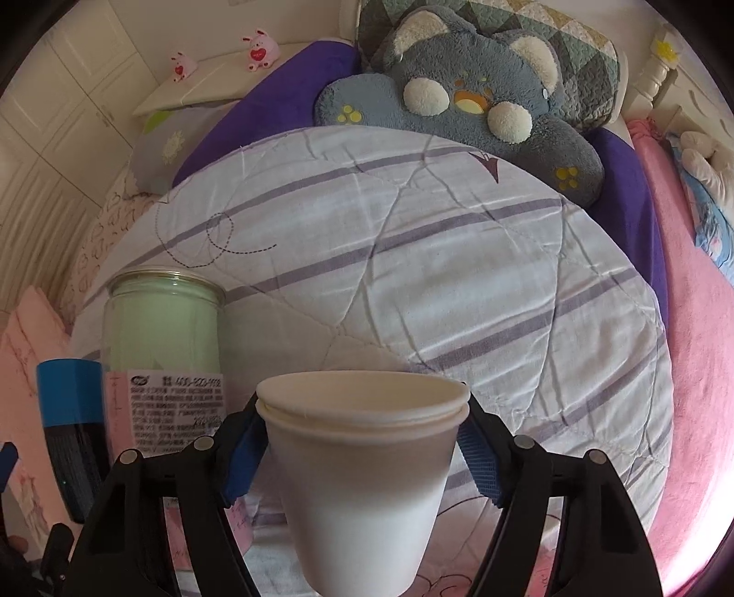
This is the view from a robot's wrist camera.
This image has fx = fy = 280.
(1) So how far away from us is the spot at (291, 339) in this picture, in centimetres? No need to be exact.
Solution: Somewhere near 15cm.
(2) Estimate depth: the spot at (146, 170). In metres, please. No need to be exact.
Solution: About 0.69m from the camera.
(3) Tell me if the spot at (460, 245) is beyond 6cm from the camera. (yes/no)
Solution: yes
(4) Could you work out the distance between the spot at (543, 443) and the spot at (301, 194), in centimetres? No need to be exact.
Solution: Close to 21cm.
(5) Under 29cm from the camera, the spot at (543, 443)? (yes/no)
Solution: yes
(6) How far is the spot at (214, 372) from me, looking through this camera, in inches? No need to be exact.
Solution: Approximately 4in.
